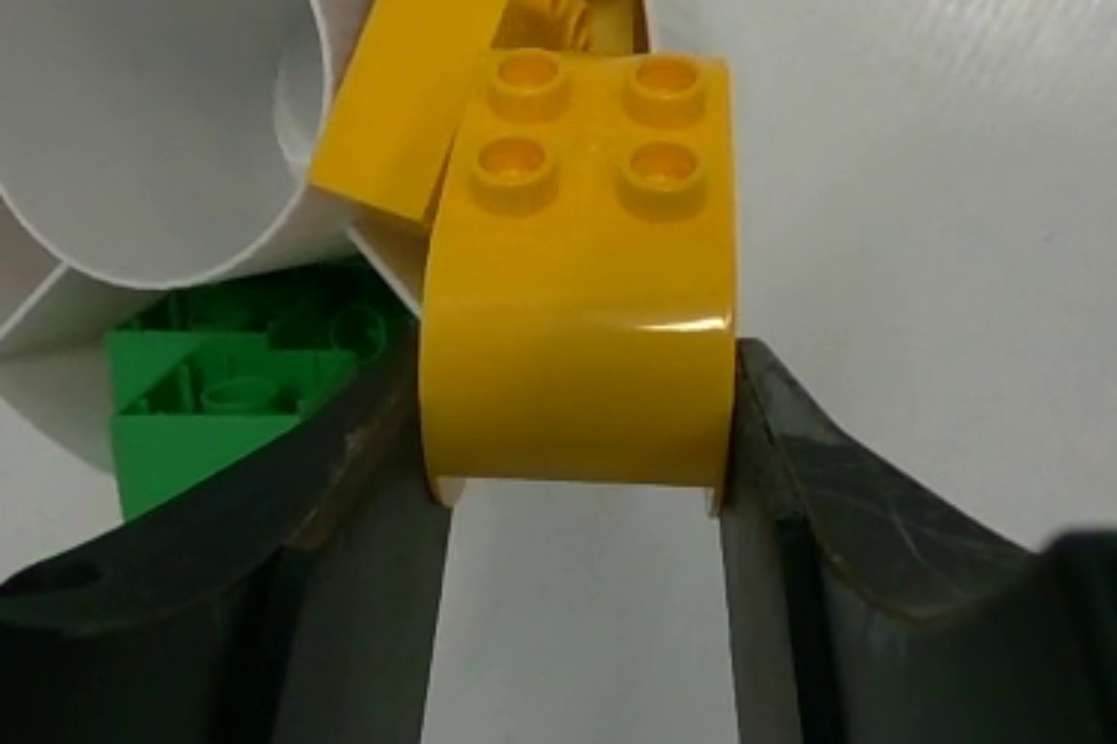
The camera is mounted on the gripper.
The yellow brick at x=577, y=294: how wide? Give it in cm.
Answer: It measures about 3.1cm.
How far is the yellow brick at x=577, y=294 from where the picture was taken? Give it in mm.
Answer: Somewhere near 118mm.
